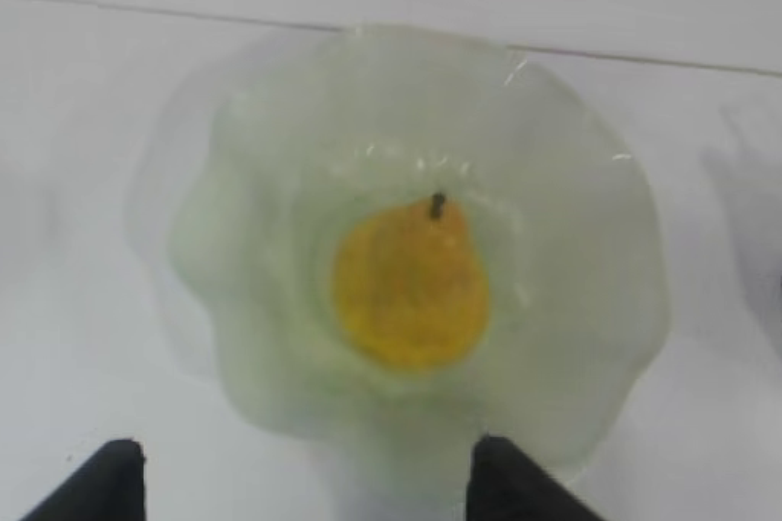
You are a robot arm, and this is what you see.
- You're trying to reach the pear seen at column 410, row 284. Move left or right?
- Right, judging by the image.
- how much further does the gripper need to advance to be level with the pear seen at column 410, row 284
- 17.6 centimeters along the approach axis.
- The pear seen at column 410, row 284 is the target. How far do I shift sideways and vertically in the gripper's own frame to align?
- You'd move 4.2 centimeters to the right and 3.0 centimeters down.
